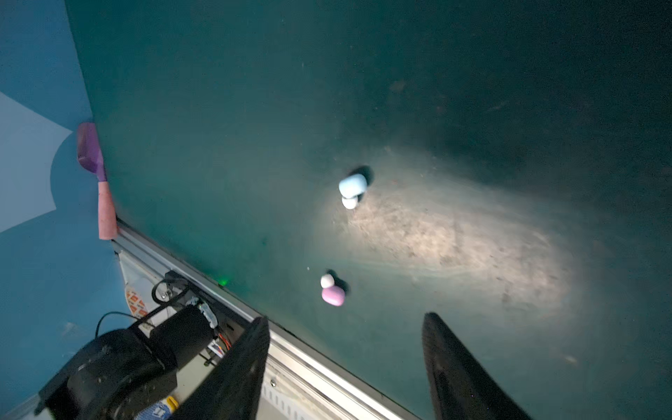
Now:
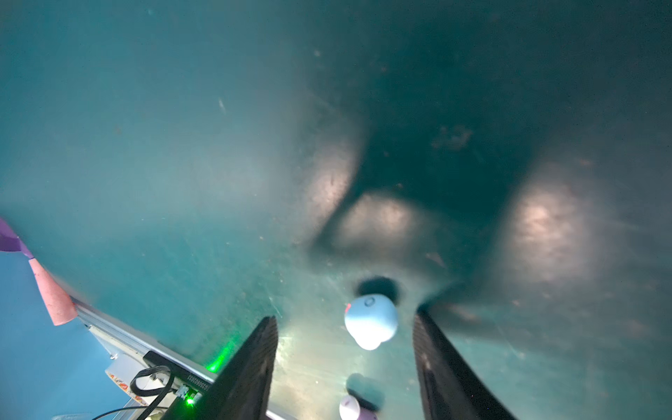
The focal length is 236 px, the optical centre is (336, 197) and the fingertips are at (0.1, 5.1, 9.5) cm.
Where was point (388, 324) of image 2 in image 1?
[360, 185]
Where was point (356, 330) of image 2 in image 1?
[342, 198]
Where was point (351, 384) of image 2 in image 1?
[332, 263]
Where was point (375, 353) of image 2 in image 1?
[351, 228]
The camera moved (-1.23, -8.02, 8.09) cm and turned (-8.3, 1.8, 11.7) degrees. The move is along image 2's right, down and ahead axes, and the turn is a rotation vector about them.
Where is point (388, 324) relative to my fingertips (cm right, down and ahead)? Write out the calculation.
In image 1: (360, 185)
Lens distortion: small
Corrected for the turn = (360, 185) rotated by (8.3, -1.8, -11.7) degrees = (346, 147)
Shift in y = 147 - 324 = -177 px
Pixels from centre = 147 - 197 = -50 px
Depth = (focal length * move down - pixels from centre * move ahead) / shift = (236 * (-8.02) - (-50) * 8.09) / (-177) = (-1892.72 - (-404.5)) / (-177) = -1488.22 / (-177) = 8.4 cm
Right of the camera: about 1.9 cm
Down from the camera: about 4.3 cm
Offset = (right, down, depth) - fingertips = (1.9, 4.3, 8.4) - (0.1, 5.1, 9.5) = (1.8, -0.8, -1.1) cm
Is that point where the fingertips would close? maybe
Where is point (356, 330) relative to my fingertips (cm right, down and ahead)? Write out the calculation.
In image 1: (342, 198)
Lens distortion: small
Corrected for the turn = (342, 198) rotated by (8.3, -1.8, -11.7) degrees = (331, 163)
Shift in y = 163 - 330 = -167 px
Pixels from centre = 163 - 197 = -34 px
Depth = (focal length * move down - pixels from centre * move ahead) / shift = (236 * (-8.02) - (-34) * 8.09) / (-167) = (-1892.72 - (-275.06)) / (-167) = -1617.66 / (-167) = 9.7 cm
Right of the camera: about 0.8 cm
Down from the camera: about 5.1 cm
Offset = (right, down, depth) - fingertips = (0.8, 5.1, 9.7) - (0.1, 5.1, 9.5) = (0.7, 0.0, 0.2) cm
Is that point where the fingertips would close? yes
